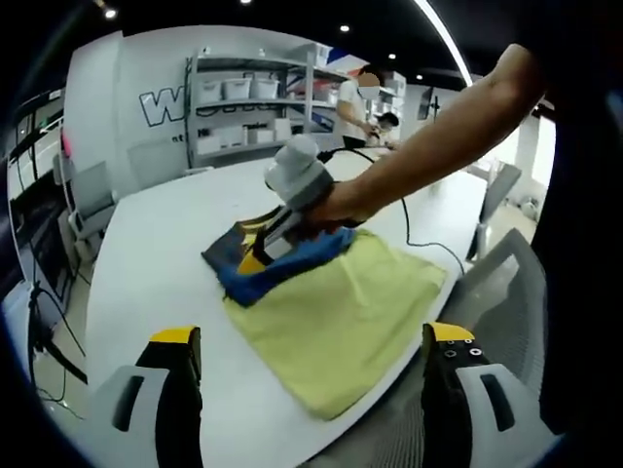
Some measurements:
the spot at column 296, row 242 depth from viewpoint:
272 mm
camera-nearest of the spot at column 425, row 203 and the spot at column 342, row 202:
the spot at column 342, row 202
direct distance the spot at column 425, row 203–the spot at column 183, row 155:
2657 mm
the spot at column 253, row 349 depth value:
233 mm
